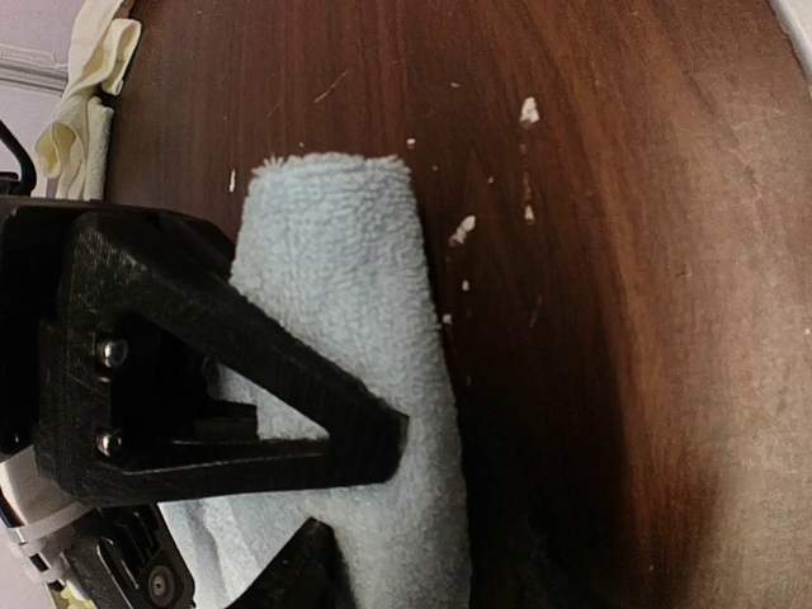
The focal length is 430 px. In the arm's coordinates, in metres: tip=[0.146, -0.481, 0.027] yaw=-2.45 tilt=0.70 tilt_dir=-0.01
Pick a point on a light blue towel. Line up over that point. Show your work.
Light blue towel: at (331, 260)
Where the gripper would land: (421, 538)
Error right in the image ≈ -0.009 m
Error up in the image ≈ 0.065 m
Image right, in the arm's axes = (cos(yaw), sin(yaw)) = (cos(-2.45), sin(-2.45)) = (-0.770, -0.638)
Image up, in the arm's axes = (-sin(yaw), cos(yaw)) = (0.638, -0.770)
Move = error right × image right + error up × image up = -0.009 × (-0.770, -0.638) + 0.065 × (0.638, -0.770) = (0.048, -0.044) m
Target = tip + move = (0.146, -0.481) + (0.048, -0.044) = (0.194, -0.525) m
Length of the move = √(0.048² + (-0.044)²) = 0.065 m
Lined up to begin with (within 0.02 m)? 0.065 ≥ 0.02, so no
